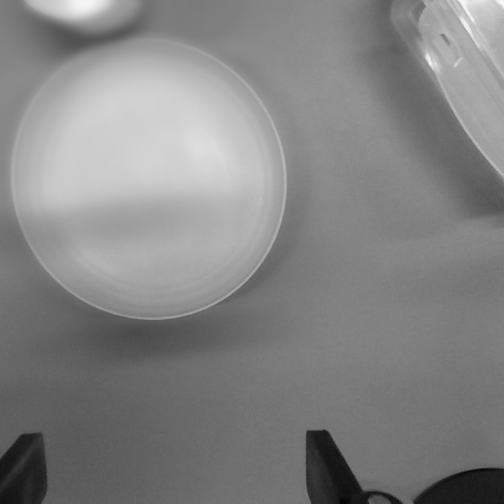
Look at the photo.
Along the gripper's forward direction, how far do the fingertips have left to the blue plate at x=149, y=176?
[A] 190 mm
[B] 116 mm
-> [A]
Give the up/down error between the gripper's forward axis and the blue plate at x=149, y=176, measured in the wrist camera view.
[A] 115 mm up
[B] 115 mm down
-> [A]
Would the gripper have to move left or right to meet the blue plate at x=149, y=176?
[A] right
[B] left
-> [B]
